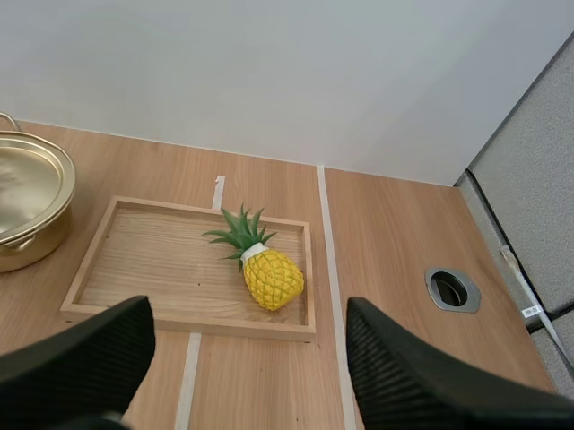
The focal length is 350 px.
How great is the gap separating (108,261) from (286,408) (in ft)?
0.84

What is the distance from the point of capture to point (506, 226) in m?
0.53

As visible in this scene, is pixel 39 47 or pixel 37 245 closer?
pixel 37 245

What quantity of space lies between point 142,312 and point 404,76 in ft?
1.59

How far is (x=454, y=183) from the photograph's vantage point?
64.4 centimetres

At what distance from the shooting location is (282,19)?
42.2 centimetres

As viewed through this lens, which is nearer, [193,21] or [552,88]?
[193,21]

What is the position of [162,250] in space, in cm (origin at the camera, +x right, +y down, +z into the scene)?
(-15.4, 3.9, 42.4)

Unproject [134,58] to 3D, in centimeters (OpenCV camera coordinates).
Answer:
(-20.5, -21.2, 45.5)

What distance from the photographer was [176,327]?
36.5 centimetres

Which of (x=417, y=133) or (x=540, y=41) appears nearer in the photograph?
(x=540, y=41)

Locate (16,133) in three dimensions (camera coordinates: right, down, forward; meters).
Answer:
(-0.320, -0.100, 0.404)

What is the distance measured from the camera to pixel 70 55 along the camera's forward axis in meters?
0.45

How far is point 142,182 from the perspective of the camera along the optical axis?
0.50 m

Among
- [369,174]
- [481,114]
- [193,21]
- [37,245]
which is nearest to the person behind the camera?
[37,245]

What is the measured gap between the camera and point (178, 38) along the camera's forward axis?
43.7cm

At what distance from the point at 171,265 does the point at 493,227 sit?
0.49 m

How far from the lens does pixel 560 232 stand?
1.461 ft

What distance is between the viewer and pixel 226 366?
0.36 m

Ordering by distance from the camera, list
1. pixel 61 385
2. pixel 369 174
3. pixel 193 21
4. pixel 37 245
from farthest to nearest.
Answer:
pixel 369 174 > pixel 193 21 > pixel 37 245 > pixel 61 385

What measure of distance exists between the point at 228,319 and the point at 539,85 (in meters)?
0.53

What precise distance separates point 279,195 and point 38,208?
30.6 centimetres

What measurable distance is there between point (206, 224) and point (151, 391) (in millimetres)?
207
